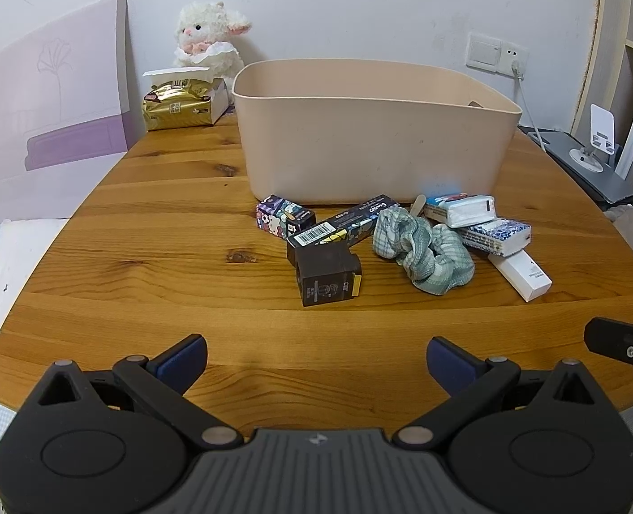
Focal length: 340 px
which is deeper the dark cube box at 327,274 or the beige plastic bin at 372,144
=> The beige plastic bin
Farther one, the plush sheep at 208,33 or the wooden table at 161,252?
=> The plush sheep
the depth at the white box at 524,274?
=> Roughly 0.248 metres
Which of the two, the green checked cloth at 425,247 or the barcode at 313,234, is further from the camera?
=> The barcode
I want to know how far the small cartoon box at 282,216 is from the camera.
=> Roughly 0.288 metres
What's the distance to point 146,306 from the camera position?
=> Roughly 0.241 metres
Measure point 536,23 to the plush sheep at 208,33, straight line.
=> Roughly 0.758 metres
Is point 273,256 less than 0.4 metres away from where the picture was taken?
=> Yes
